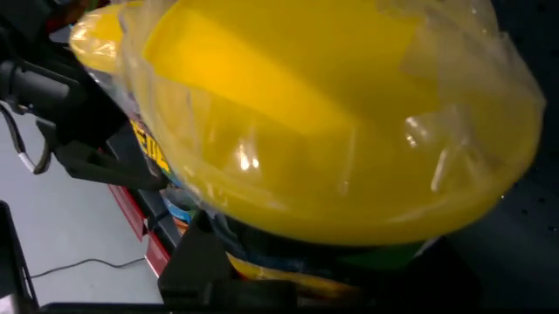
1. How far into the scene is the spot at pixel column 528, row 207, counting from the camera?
0.9 feet
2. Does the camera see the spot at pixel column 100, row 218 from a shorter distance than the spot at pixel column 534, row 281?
No
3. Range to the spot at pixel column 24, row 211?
4.4 feet
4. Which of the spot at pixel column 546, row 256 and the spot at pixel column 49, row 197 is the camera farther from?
The spot at pixel column 49, row 197
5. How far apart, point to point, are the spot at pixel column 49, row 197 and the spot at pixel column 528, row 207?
5.7 feet
